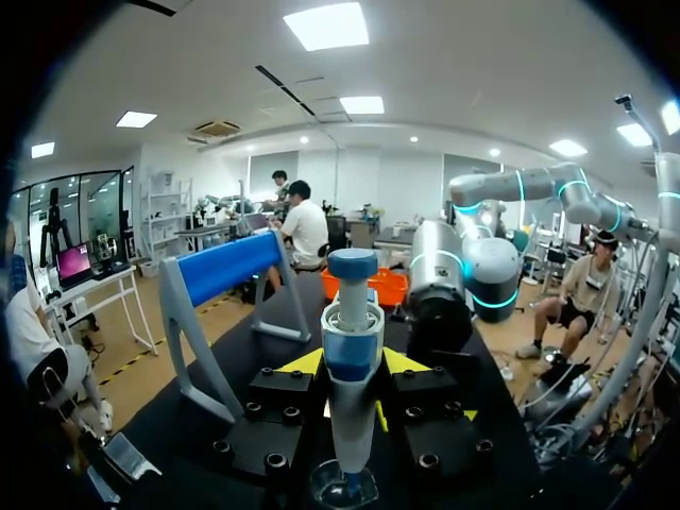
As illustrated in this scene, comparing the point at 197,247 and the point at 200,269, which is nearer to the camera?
the point at 200,269

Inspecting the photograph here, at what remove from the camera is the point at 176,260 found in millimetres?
222

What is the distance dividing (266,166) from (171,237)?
3.331 metres

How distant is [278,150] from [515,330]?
6140 millimetres

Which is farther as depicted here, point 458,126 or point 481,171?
point 458,126

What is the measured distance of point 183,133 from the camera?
279.5cm

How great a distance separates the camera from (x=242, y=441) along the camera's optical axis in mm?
52

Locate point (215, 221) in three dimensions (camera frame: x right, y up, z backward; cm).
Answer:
(-233.6, 76.5, -331.4)

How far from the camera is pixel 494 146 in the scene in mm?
3295

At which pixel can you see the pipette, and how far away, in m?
(350,361), 0.092 m

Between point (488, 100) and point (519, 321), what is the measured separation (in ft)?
9.074

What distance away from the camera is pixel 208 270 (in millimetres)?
278

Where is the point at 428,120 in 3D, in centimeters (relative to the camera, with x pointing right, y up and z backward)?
(131.8, 248.6, -311.1)

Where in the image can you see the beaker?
(345, 488)

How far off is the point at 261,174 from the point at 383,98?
170.64 inches

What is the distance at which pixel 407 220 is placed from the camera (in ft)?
17.209

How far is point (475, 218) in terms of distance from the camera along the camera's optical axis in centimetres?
57.0

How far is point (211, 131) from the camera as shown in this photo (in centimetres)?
302.3

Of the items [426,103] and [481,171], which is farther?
[426,103]
